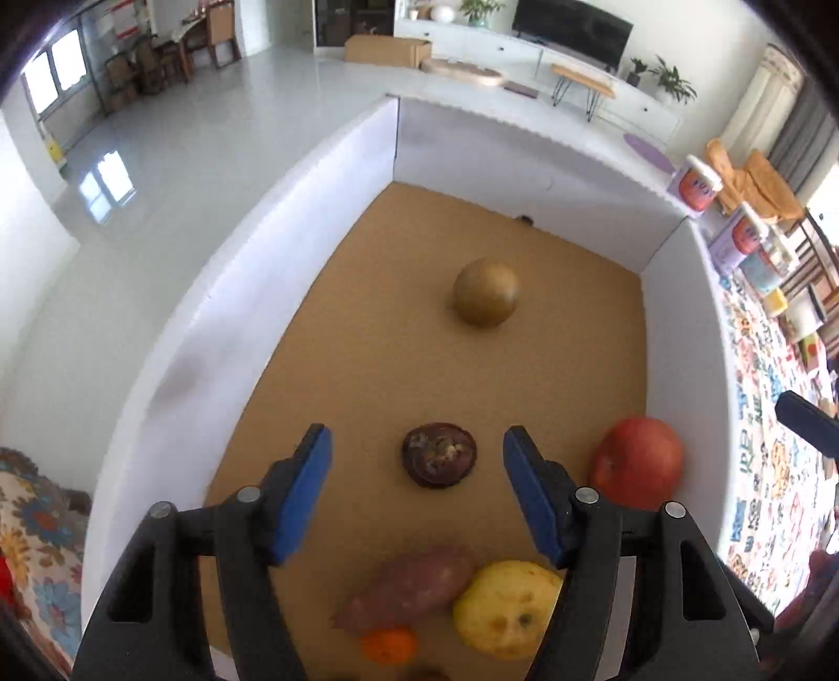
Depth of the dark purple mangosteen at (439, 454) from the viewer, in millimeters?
152
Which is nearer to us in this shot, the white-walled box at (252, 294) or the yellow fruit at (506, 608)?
yellow fruit
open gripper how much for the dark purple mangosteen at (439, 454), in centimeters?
3.9
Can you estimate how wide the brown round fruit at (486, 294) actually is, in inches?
1.7
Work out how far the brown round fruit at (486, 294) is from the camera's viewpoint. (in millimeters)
195
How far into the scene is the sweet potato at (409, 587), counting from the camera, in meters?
0.116
